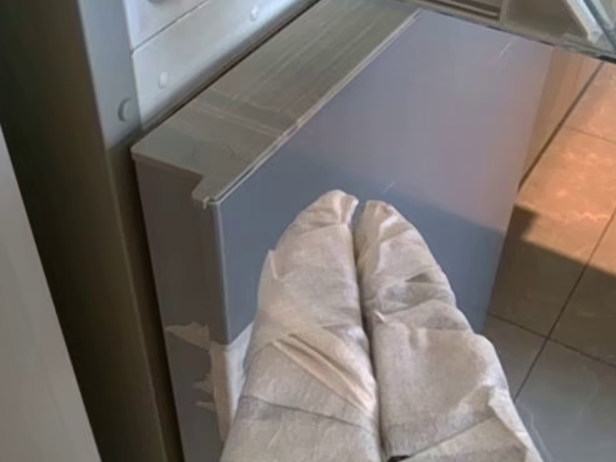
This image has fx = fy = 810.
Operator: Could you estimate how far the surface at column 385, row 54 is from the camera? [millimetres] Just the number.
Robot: 477
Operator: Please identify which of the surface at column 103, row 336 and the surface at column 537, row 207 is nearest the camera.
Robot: surface at column 103, row 336
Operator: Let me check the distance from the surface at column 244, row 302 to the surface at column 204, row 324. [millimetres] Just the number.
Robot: 24
